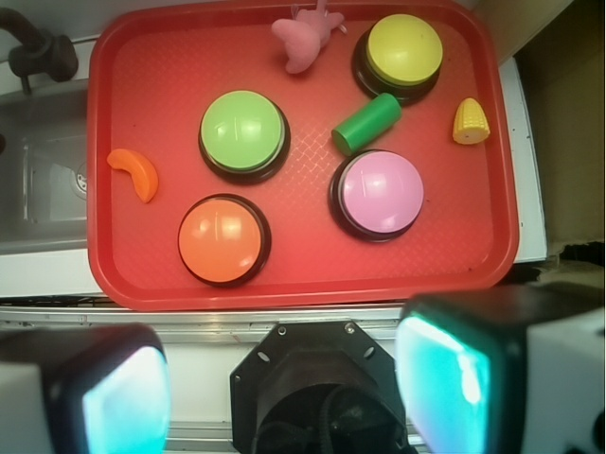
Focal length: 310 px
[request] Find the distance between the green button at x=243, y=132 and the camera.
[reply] 275 millimeters
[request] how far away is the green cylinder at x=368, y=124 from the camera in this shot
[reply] 280 millimeters
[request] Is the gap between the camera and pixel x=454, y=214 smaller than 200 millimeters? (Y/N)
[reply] N
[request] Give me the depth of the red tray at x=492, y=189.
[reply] 302 millimeters
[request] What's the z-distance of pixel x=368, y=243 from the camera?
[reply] 297 millimeters
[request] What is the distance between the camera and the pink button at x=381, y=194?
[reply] 274 millimeters
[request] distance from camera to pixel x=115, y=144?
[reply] 305 millimeters
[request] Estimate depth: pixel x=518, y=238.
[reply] 288 millimeters
